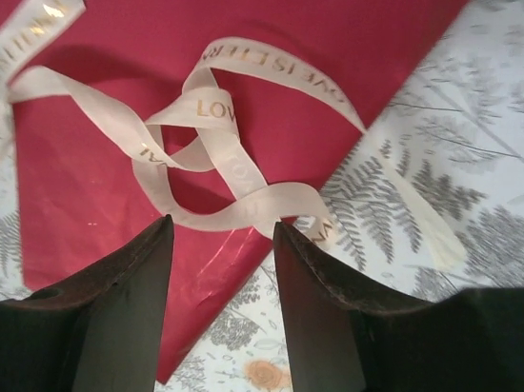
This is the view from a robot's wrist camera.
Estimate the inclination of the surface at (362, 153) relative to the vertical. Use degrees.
~90 deg
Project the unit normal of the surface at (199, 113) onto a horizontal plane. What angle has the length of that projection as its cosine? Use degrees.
~57 deg
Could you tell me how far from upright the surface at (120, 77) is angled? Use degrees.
~80 deg
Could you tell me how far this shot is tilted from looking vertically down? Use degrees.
~22 deg
